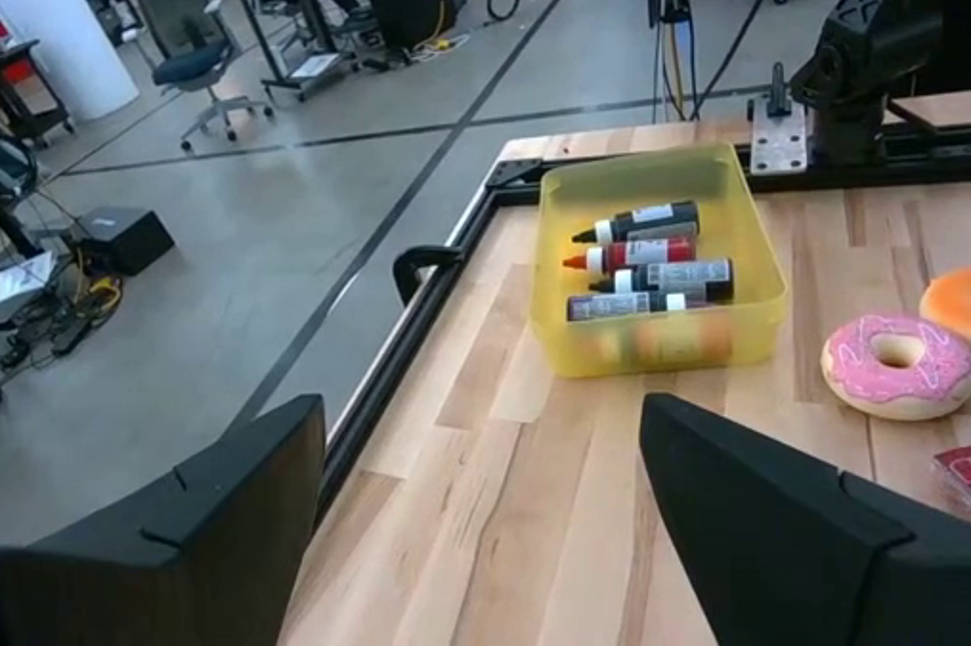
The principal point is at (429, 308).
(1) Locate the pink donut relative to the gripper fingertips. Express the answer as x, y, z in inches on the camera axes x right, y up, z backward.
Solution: (12.1, -0.7, -12.0)
